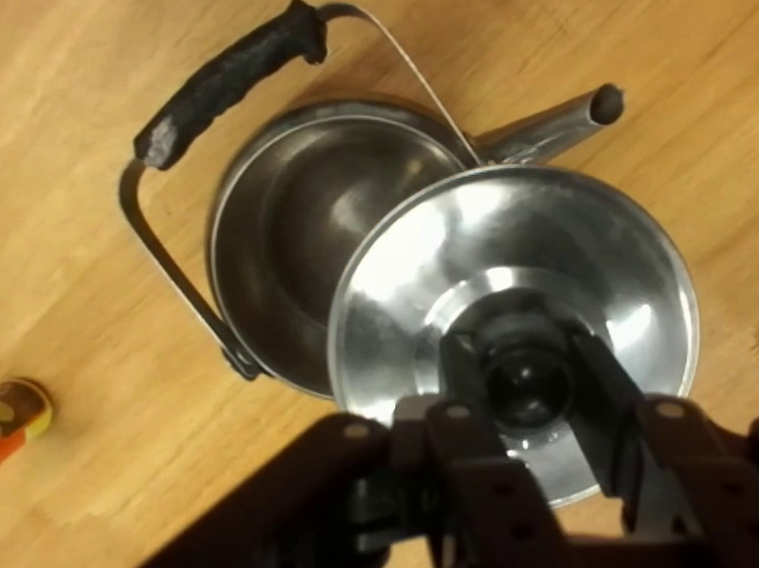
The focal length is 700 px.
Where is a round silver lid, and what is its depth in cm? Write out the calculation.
Location: (529, 231)
Edge pixels: (334, 304), (686, 271)
Size in the image = sqrt((686 - 334)**2 + (304 - 271)**2) = 354 px
Real size ~ 8.9 cm
Distance = focal length * real size / size in the image = 700 * 8.9 / 354 = 17.6 cm
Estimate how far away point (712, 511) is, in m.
0.093
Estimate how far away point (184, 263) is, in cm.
30.4
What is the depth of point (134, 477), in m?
0.329
